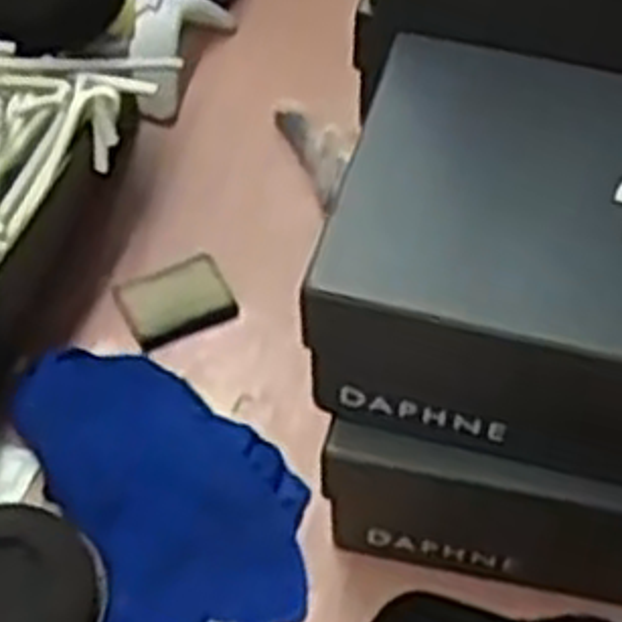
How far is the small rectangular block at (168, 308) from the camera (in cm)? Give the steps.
Edge pixels: (125, 322), (228, 282)
Physical span: about 6.2 cm
Span in pixels = sqrt((228 - 125)^2 + (322 - 282)^2) = 110 px
Focal length: about 1340 px
Distance = focal length * physical span / span in pixels = 1340 * 6.2 / 110 = 75.5 cm
